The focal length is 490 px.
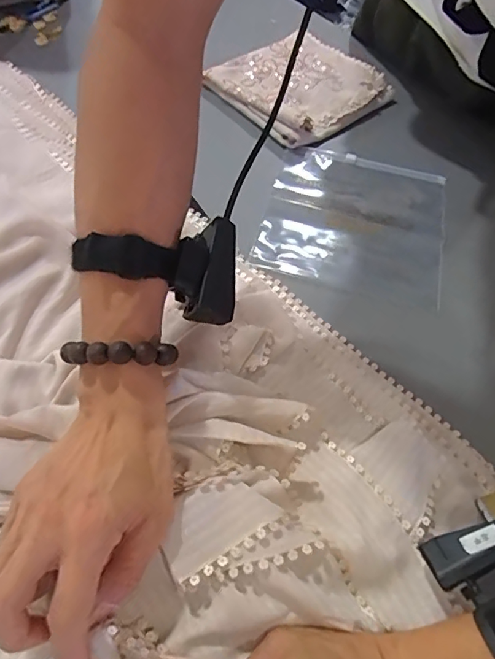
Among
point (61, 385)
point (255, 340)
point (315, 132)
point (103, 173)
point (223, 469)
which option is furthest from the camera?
point (315, 132)

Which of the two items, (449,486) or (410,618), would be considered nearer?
(410,618)

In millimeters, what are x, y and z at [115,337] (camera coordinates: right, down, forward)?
(-81, 5, 299)

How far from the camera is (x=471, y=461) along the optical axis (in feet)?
1.295

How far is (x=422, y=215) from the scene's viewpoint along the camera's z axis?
0.555 m

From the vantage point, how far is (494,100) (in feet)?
1.847

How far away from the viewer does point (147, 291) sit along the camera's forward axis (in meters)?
0.306

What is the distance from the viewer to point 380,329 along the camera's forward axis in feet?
1.533

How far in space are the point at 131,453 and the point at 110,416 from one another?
1.06 inches

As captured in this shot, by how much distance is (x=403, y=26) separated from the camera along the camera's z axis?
2.070ft

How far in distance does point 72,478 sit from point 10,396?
0.409 feet

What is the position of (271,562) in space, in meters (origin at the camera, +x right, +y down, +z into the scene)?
(0.015, 0.144, 0.301)

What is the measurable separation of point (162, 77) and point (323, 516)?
1.010ft

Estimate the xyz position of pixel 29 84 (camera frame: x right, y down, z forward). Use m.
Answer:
(-0.277, -0.312, 0.618)

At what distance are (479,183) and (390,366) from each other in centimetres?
29.7

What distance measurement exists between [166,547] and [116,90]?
284 millimetres

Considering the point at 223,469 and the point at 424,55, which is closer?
the point at 223,469

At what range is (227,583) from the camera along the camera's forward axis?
0.303 m

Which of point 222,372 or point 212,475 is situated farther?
point 222,372

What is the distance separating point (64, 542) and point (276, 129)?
1.681ft

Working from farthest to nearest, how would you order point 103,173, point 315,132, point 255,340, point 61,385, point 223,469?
1. point 315,132
2. point 255,340
3. point 61,385
4. point 223,469
5. point 103,173

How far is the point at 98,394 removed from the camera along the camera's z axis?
0.303 metres

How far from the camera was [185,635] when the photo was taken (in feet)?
0.982
